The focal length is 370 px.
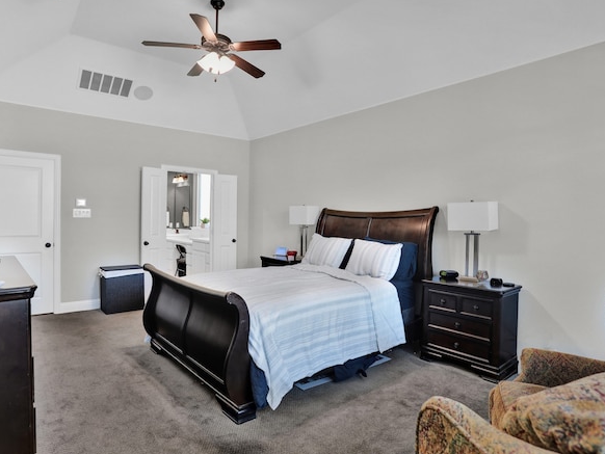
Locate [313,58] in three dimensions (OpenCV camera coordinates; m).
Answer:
(0.14, -2.11, 4.62)

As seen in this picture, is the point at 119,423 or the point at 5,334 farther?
the point at 119,423

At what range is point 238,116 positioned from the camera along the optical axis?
6.55m

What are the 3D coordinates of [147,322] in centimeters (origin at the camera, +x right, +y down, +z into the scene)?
(-154, 95, 368)

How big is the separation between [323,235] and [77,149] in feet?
12.2

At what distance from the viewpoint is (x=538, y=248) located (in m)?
3.39

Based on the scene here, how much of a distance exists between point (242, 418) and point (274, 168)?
457cm

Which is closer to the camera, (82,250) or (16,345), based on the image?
(16,345)

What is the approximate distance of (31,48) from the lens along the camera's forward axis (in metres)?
4.31

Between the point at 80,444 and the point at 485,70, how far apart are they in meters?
4.49

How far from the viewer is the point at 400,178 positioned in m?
4.52

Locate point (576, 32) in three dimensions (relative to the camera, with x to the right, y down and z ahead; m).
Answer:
(2.23, -1.59, 3.04)

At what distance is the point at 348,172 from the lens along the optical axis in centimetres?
514

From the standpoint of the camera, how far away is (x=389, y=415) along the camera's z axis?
2.65 meters

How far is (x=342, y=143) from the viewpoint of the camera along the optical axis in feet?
17.2

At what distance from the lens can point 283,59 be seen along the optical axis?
4876 mm

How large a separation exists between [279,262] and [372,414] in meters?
3.03

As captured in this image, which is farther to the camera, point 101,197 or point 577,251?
point 101,197

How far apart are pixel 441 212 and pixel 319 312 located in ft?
6.61

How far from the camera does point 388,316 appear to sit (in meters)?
3.45

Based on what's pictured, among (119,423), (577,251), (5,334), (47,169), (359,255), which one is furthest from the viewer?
(47,169)

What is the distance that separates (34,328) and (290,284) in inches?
131

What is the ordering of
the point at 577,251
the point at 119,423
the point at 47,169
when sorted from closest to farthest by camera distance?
the point at 119,423, the point at 577,251, the point at 47,169
